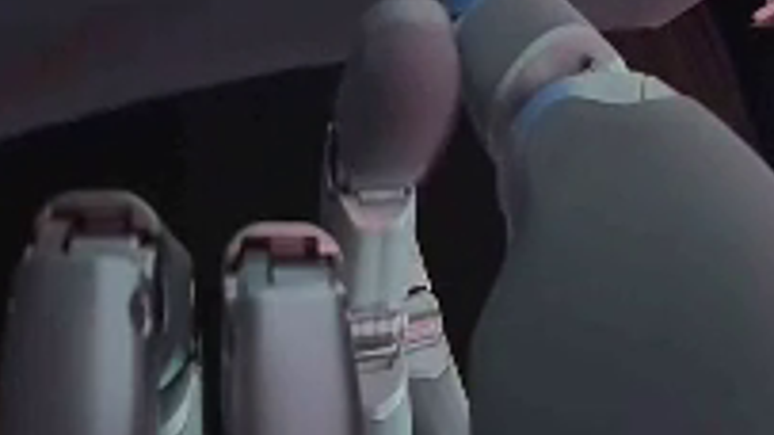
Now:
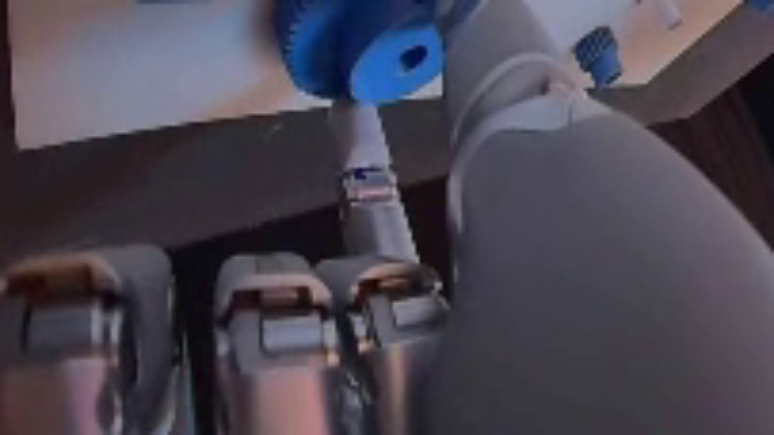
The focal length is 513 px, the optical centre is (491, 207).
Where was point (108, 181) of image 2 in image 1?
[54, 15]
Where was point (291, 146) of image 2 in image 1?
out of view
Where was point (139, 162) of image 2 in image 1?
out of view
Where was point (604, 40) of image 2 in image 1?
out of view
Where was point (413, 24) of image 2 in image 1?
out of view
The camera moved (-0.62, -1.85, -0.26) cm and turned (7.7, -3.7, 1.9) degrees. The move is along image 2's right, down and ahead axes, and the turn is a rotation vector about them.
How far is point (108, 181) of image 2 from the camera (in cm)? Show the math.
Match in image 1: (54, 15)
Lens distortion: too large to triangulate
Depth ≈ 13.1 cm
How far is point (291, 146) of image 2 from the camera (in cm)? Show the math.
Match in image 1: out of view, so can't triangulate
Depth ≈ 18.6 cm
